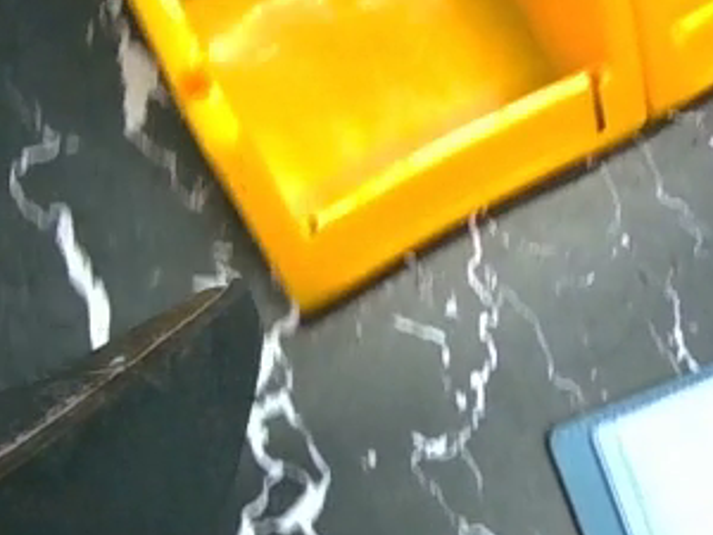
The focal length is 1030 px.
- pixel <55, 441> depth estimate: 9.7 centimetres
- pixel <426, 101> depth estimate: 33.3 centimetres
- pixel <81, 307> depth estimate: 32.8 centimetres
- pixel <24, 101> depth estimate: 33.7 centimetres
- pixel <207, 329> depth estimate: 13.5 centimetres
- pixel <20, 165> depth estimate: 33.4 centimetres
